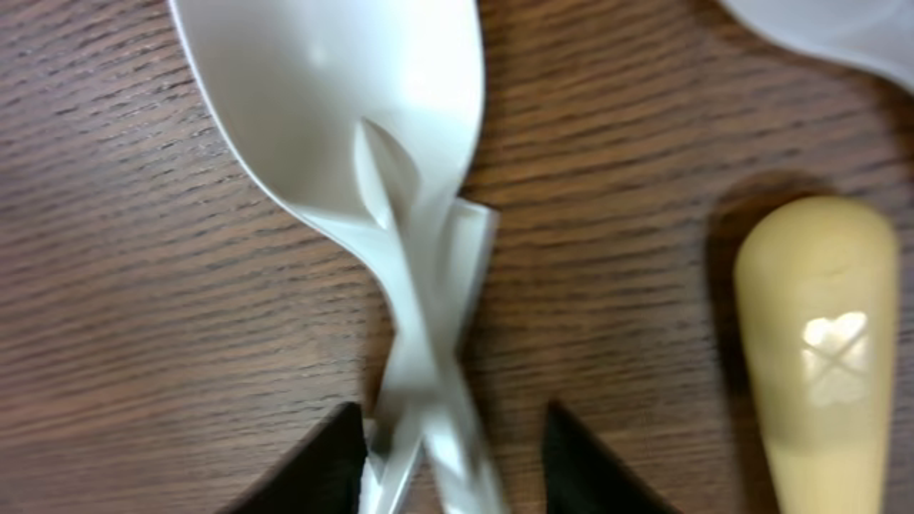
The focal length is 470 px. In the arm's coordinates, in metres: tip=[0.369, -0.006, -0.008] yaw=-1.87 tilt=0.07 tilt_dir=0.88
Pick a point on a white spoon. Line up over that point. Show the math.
White spoon: at (340, 79)
Where the gripper would land: (451, 424)
Offset right in the image: about -0.017 m
Offset up in the image: about 0.067 m
Image right, in the arm's axes = (cos(yaw), sin(yaw)) = (cos(-1.87), sin(-1.87)) = (-0.295, -0.956)
Image up, in the arm's axes = (-sin(yaw), cos(yaw)) = (0.956, -0.295)
Move = offset right * image right + offset up * image up = -0.017 * (-0.295, -0.956) + 0.067 * (0.956, -0.295) = (0.069, -0.004) m
Target = tip + move = (0.369, -0.006) + (0.069, -0.004) = (0.438, -0.010) m
Distance to move = sqrt(0.069^2 + (-0.004)^2) = 0.069 m
Already lined up (within 0.02 m)? 0.069 >= 0.02, so no
